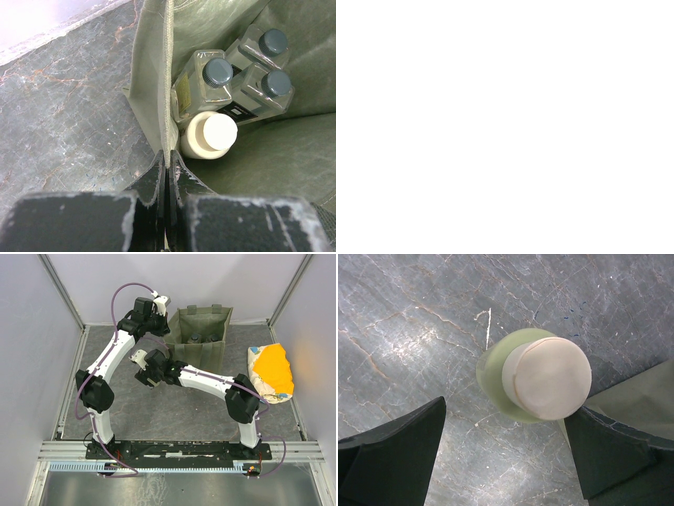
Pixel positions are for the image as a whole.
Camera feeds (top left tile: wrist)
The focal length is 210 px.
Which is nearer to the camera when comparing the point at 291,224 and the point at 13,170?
the point at 291,224

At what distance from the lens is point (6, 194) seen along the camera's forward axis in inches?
13.31

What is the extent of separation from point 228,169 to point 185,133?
82 millimetres

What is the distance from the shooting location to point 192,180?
90mm

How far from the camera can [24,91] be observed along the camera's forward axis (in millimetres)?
365

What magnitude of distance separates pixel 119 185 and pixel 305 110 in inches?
12.95

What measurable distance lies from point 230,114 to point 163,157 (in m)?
0.265

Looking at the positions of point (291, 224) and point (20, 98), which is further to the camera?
point (20, 98)

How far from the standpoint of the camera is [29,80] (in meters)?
0.368

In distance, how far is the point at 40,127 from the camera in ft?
1.188

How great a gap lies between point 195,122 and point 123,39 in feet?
0.841

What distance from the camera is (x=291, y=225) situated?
3.0 centimetres

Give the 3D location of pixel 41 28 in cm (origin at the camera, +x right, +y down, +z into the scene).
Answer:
(-22.9, -17.2, 35.6)

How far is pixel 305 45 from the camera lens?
10.60 inches

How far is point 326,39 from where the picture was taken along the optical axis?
0.247m

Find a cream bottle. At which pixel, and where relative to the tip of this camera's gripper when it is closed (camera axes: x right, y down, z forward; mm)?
(210, 134), offset (51, -9, 107)

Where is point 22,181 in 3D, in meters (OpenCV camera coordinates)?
(-0.255, 0.096, 0.345)

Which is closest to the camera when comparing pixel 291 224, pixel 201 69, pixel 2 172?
pixel 291 224
